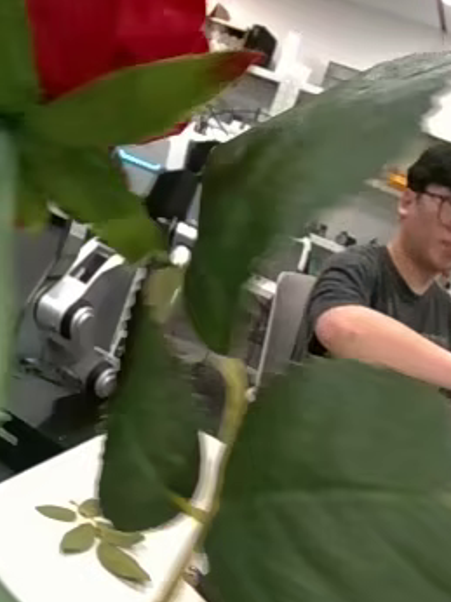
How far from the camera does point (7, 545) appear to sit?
0.66 metres

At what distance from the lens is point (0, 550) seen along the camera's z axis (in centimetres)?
65.2

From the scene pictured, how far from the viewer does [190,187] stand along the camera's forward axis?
2.25 metres

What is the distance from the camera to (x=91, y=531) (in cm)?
73.5

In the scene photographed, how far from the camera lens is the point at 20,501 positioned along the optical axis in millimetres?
743

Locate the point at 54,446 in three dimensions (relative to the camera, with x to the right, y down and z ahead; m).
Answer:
(-0.532, 0.455, 2.094)

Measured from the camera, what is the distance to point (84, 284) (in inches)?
85.43

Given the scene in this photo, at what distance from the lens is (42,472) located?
0.82 meters

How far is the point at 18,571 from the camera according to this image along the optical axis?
62.9 centimetres

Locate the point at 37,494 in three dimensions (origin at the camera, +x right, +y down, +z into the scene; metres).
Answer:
(-0.218, 0.225, 0.771)

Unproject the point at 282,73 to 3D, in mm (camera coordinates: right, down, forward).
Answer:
(479, -1889, 5882)

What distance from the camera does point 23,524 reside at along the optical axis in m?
0.71
